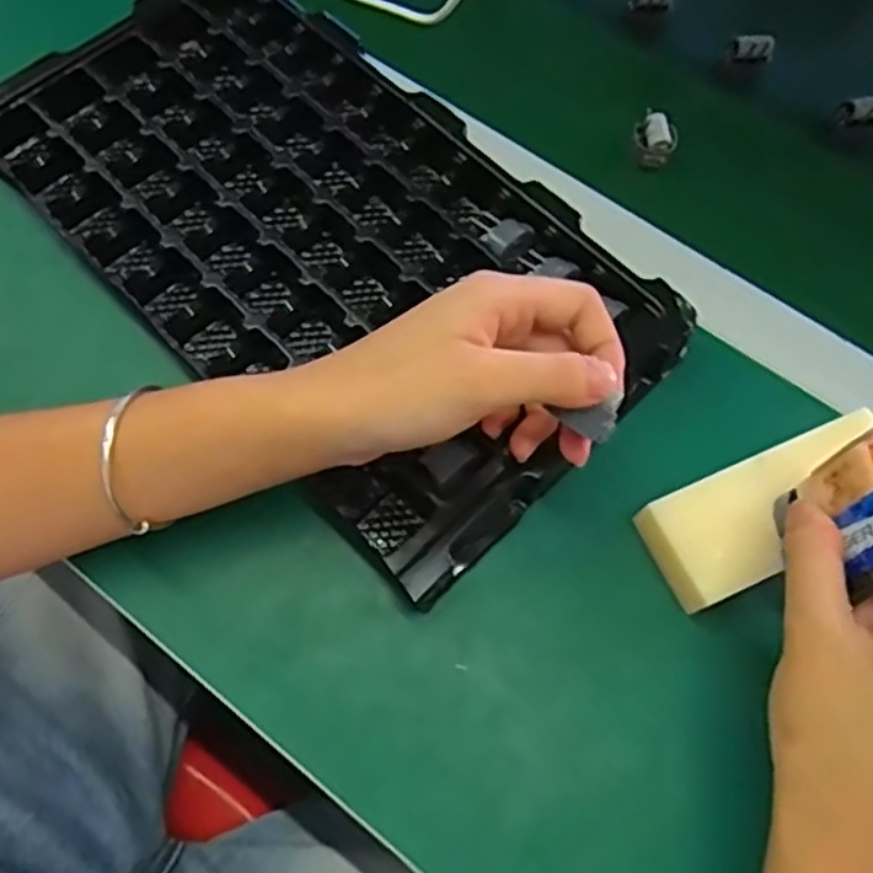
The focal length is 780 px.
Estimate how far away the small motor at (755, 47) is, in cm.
49.6
